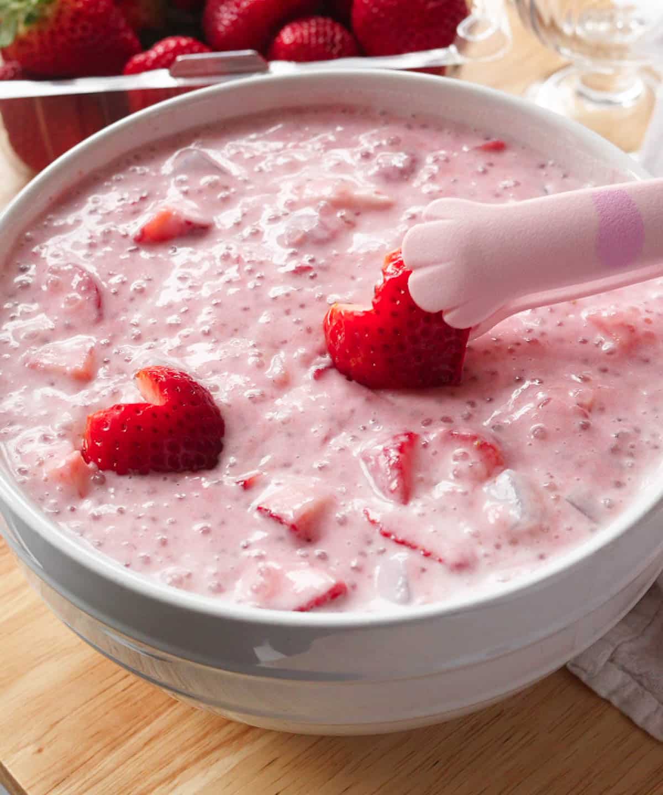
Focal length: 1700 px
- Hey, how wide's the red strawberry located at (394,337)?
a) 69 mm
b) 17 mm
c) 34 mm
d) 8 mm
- c
